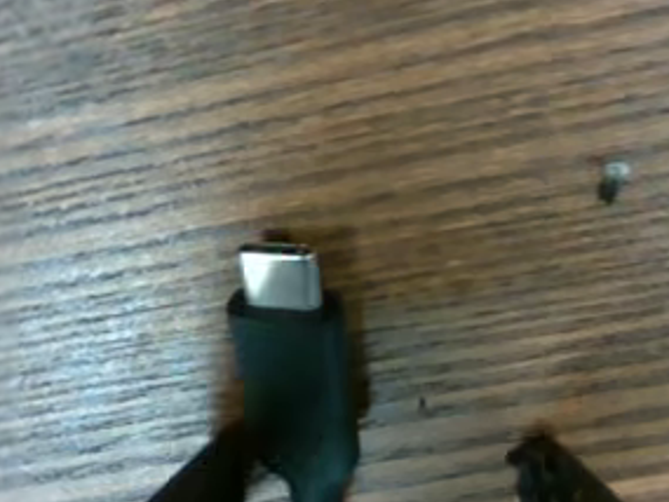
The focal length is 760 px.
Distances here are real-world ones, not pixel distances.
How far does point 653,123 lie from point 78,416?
0.073 meters

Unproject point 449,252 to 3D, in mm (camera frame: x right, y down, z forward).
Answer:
(12, 0, 79)

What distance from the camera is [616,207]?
7.5 cm

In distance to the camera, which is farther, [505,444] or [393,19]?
[505,444]

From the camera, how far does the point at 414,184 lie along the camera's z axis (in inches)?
2.95

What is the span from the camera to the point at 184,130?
74mm

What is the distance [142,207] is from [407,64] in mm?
31

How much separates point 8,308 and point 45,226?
0.040ft

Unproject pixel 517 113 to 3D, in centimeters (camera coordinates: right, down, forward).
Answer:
(1.7, -1.3, 7.0)

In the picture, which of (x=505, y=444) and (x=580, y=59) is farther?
(x=505, y=444)

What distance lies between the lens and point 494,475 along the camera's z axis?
95mm

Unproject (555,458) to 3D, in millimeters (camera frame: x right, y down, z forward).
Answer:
(25, 24, 87)

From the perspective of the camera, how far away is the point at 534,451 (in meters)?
0.092

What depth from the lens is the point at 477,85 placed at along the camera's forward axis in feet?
0.228

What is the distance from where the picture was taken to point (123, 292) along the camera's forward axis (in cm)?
8.4

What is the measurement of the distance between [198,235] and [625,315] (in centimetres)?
4.6

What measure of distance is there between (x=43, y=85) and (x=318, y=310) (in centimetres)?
3.5

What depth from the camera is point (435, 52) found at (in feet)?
0.223

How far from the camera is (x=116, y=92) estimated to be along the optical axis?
0.072 m
